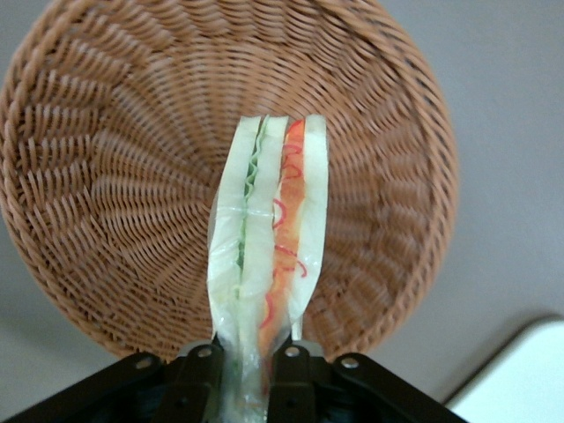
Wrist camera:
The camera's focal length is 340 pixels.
Q1. Find the distance between the point at column 536, row 174 and the camera. I need it in cm. Reply in plain English.
A1. Roughly 26.2 cm from the viewpoint.

Q2. Find the distance between the point at column 318, row 339 and the camera. I need it in cm. Reply in plain English.
A2. Roughly 26.5 cm from the viewpoint.

Q3. Find the distance between the point at column 139, row 307 and the camera. I need it in cm. Reply in plain English.
A3. Roughly 27.6 cm from the viewpoint.

Q4. Find the distance between the point at column 315, row 164 and the camera. I need it in cm. Reply in plain English.
A4. Roughly 15.4 cm from the viewpoint.

Q5. Find the distance between the point at column 233, row 91 and the camera. I need it in cm. Reply in plain English.
A5. Roughly 23.5 cm from the viewpoint.

